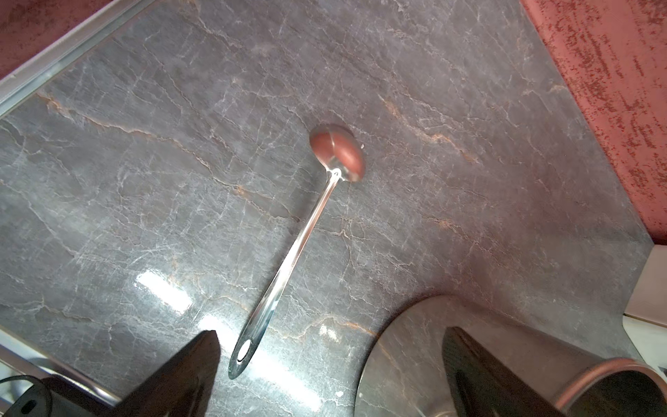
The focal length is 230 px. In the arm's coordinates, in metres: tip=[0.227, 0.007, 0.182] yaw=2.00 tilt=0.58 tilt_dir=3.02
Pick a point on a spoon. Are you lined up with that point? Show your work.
Spoon: pixel (337, 149)
Spot straight below the gripper: (282, 261)
Offset right in the picture ≈ 0.053 m
Offset up in the picture ≈ 0.107 m
Picture right, in the arm's axes = (cos(yaw), sin(yaw)) = (cos(2.00), sin(2.00)) = (-0.416, 0.909)
Picture up, in the arm's axes = (-sin(yaw), cos(yaw)) = (-0.909, -0.416)
Move = offset right * picture right + offset up * picture up = 0.053 * (-0.416, 0.909) + 0.107 * (-0.909, -0.416) = (-0.119, 0.004) m
Goal = tip + move = (0.227, 0.007) + (-0.119, 0.004) = (0.108, 0.011) m
Distance to move = sqrt((-0.119)^2 + 0.004^2) = 0.119 m
Lined up (within 0.02 m)? 0.119 >= 0.02, so no
